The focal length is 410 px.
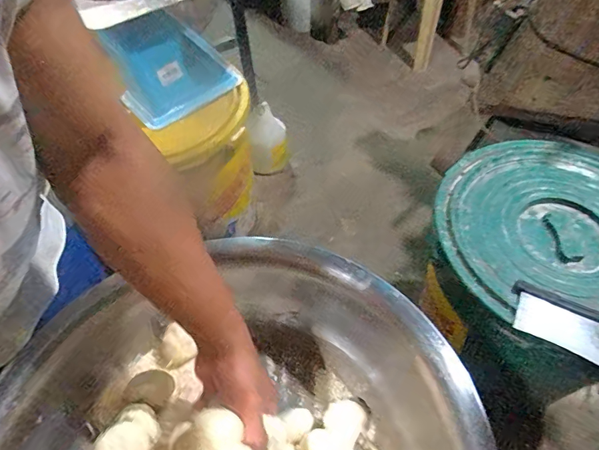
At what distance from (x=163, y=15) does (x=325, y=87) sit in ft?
4.355

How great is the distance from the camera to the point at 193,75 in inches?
35.42

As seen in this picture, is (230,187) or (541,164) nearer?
(541,164)

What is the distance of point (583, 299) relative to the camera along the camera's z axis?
0.619 meters

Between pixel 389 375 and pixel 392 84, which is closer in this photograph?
pixel 389 375

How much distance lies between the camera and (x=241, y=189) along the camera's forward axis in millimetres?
1057

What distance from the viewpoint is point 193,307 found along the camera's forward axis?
0.411 m

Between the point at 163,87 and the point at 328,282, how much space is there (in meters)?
0.599

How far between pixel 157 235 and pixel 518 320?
0.518 m

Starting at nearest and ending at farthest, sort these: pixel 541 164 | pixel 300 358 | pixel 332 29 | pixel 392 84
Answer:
pixel 300 358 → pixel 541 164 → pixel 392 84 → pixel 332 29

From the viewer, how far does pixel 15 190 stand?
0.987 ft

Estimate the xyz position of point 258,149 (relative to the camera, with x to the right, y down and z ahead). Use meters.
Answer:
(-0.141, -0.265, 1.436)

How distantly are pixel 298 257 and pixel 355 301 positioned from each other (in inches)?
3.60

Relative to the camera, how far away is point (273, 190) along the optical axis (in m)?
1.626

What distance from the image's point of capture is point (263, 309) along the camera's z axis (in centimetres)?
59.7

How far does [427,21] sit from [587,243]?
169.4cm

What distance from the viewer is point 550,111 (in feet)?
3.555

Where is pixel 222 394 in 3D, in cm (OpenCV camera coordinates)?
(-7.8, 17.0, 42.4)

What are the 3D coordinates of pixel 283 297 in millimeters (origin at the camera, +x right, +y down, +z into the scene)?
(-22, 99, 572)

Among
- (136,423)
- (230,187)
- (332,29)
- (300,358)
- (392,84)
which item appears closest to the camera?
(136,423)

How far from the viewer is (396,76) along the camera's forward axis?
202.0cm

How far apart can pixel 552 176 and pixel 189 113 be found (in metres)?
0.776

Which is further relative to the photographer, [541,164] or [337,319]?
[541,164]
